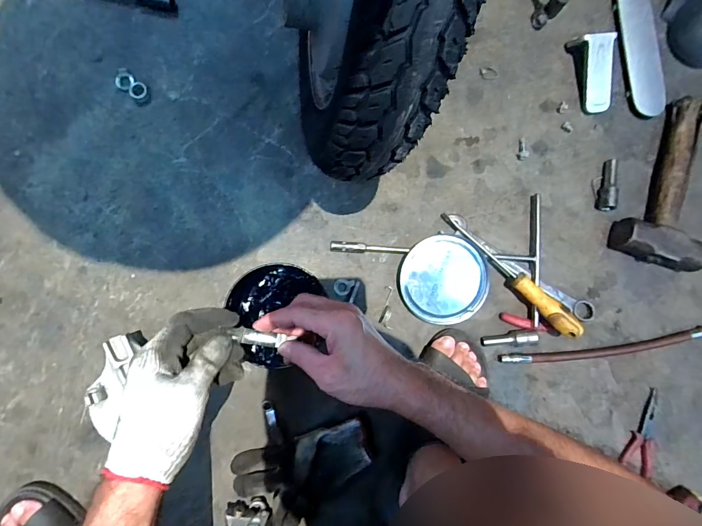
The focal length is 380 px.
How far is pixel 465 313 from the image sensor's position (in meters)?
0.55

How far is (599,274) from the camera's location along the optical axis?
0.59 meters

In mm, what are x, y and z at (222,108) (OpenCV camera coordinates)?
(-187, -225, 549)

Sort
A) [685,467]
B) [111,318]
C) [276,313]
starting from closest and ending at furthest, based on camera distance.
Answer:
[276,313], [111,318], [685,467]

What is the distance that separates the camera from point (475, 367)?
0.53 meters

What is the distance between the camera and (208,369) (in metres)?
0.32

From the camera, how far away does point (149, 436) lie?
0.923 feet

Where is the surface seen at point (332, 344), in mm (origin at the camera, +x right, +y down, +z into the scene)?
(-15, 70, 323)

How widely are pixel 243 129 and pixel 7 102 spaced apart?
1.076 feet

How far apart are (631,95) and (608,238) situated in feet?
0.77

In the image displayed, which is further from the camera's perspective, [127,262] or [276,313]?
[127,262]

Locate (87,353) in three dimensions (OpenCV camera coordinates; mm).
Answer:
(-362, 123, 517)

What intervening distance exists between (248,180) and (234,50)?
0.20 metres

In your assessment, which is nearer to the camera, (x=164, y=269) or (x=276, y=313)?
(x=276, y=313)

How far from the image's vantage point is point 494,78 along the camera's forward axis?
58.8cm

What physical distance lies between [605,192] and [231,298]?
57.3 cm

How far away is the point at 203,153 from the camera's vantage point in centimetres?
54.3

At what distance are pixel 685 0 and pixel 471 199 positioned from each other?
0.48m

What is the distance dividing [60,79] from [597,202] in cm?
81.5

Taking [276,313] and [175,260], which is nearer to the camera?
[276,313]

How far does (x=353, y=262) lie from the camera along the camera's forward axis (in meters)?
0.55

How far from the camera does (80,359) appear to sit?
515 millimetres

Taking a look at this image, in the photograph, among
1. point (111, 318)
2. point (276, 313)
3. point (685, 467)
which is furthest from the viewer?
point (685, 467)
